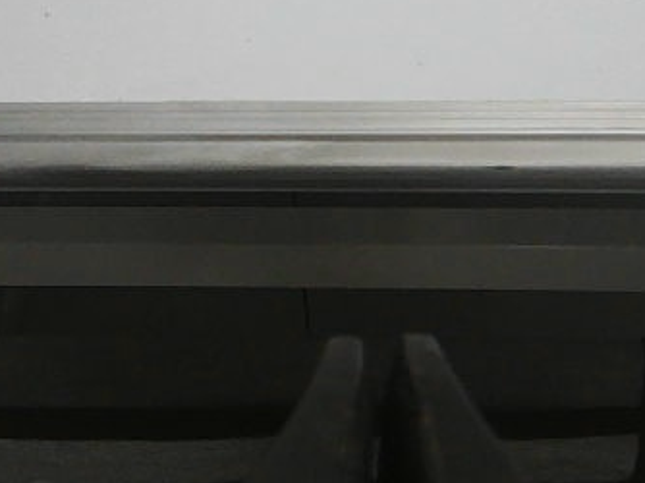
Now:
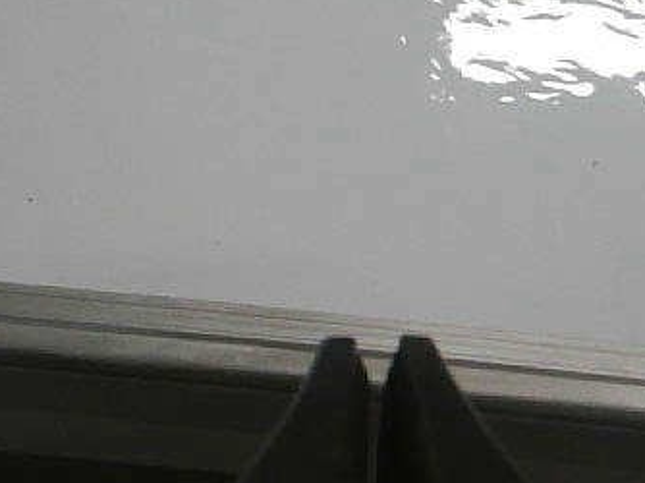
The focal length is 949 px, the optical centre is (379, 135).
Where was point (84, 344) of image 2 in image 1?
[123, 155]
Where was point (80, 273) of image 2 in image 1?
[110, 85]
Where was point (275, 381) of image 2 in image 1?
[325, 174]
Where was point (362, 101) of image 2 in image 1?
out of view
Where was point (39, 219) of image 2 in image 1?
[61, 34]
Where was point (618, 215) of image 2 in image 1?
out of view
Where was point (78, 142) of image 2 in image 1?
out of view
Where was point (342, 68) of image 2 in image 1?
out of view
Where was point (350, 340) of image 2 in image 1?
on the gripper
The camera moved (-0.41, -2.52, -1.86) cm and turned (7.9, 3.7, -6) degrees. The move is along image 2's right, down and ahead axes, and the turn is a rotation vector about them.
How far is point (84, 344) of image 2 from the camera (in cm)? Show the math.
In image 1: (123, 155)
Lens distortion: small
Corrected for the turn = (123, 155) rotated by (-7.9, -3.7, 6) degrees = (45, 257)
Shift in y = 257 - 344 = -87 px
Pixels from centre = 257 - 135 = 122 px
Depth = (focal length × move down - pixels from centre × move ahead) / shift = (949 × (-2.52) - 122 × (-1.86)) / (-87) = (-2391.48 - (-226.92)) / (-87) = -2164.56 / (-87) = 24.9 cm
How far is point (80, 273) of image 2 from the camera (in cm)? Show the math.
In image 1: (110, 85)
Lens distortion: small
Corrected for the turn = (110, 85) rotated by (-7.9, -3.7, 6) degrees = (42, 184)
Shift in y = 184 - 273 = -89 px
Pixels from centre = 184 - 135 = 49 px
Depth = (focal length × move down - pixels from centre × move ahead) / shift = (949 × (-2.52) - 49 × (-1.86)) / (-89) = (-2391.48 - (-91.14)) / (-89) = -2300.34 / (-89) = 25.8 cm
